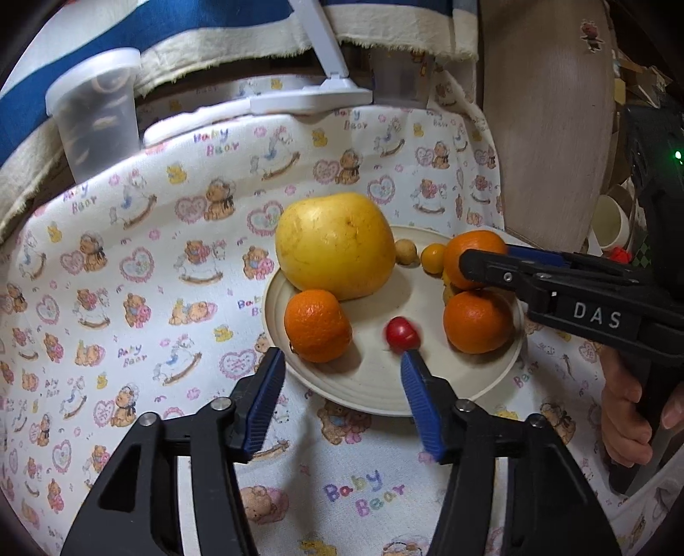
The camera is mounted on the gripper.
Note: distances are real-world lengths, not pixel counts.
direct distance point x=445, y=417–point x=512, y=190: 36.8 cm
estimated depth of point x=317, y=414: 14.4 cm
point-to-point distance point x=317, y=414–point x=374, y=496: 6.1 cm
point x=368, y=153 camera distance: 25.3 cm
estimated depth of point x=261, y=437: 7.5 cm
point x=374, y=496 distance from viewpoint: 10.3 cm
point x=455, y=291 camera depth: 18.2 cm
